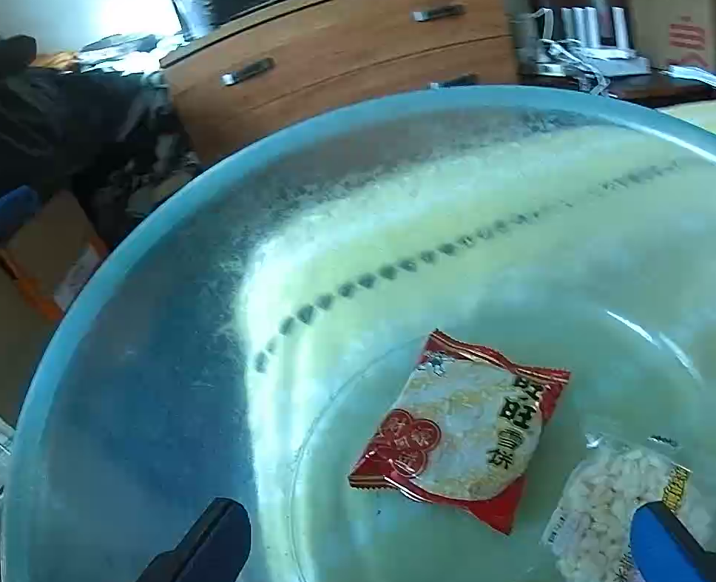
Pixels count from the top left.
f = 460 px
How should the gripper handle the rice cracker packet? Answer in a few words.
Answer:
Grip gently to avoid crushing it.
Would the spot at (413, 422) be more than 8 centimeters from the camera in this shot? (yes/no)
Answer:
Yes.
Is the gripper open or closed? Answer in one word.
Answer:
Open
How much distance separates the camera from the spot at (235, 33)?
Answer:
81.8 centimeters.
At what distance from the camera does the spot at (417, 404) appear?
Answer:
20.1 centimeters.
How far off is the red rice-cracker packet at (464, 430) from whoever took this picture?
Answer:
18.5 centimeters.
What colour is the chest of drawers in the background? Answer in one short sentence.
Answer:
The chest of drawers is brown.
